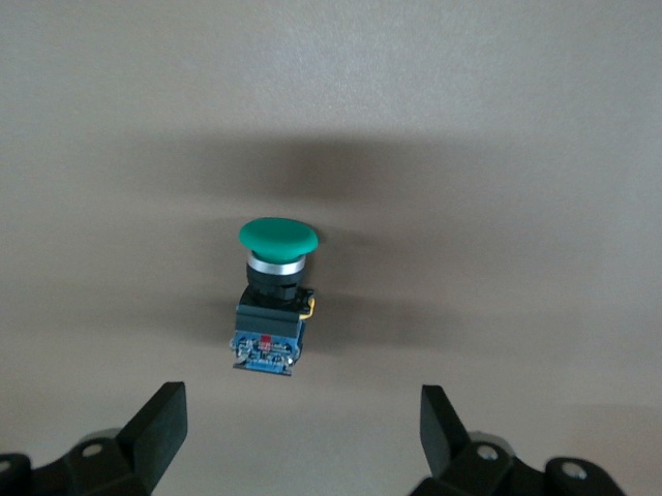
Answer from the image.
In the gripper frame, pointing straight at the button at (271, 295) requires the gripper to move up.
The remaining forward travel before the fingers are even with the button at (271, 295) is 3.9 cm.
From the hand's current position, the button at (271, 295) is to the left.
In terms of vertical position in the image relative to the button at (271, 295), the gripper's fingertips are further down.
